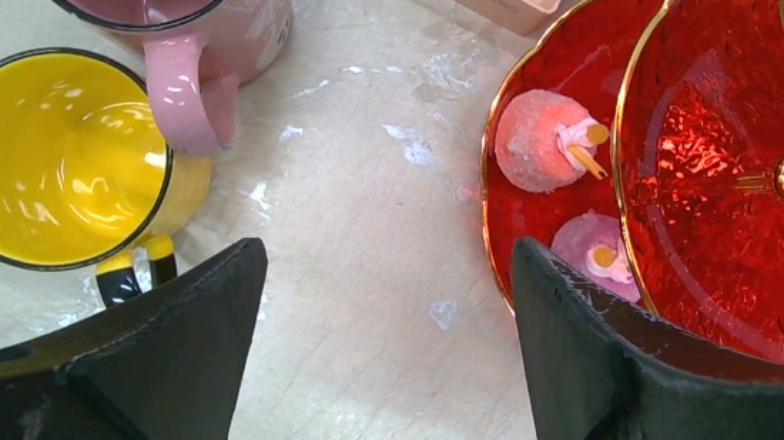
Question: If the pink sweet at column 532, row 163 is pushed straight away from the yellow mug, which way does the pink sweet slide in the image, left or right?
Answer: Right.

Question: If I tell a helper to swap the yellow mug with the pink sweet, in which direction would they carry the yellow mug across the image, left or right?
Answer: Right.

